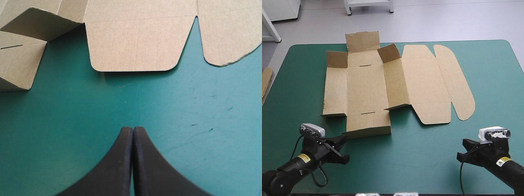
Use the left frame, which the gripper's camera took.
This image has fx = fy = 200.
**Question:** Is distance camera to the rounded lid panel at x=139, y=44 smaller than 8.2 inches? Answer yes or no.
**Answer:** No.

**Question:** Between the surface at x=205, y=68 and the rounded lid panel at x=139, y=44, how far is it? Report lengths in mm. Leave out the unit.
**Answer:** 102

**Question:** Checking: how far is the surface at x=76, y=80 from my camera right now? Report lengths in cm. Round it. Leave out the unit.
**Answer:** 32

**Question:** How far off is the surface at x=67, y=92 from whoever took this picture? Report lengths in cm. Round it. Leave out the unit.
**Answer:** 32

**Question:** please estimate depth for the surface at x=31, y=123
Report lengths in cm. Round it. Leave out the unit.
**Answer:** 31

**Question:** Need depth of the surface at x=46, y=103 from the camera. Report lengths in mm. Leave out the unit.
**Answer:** 320

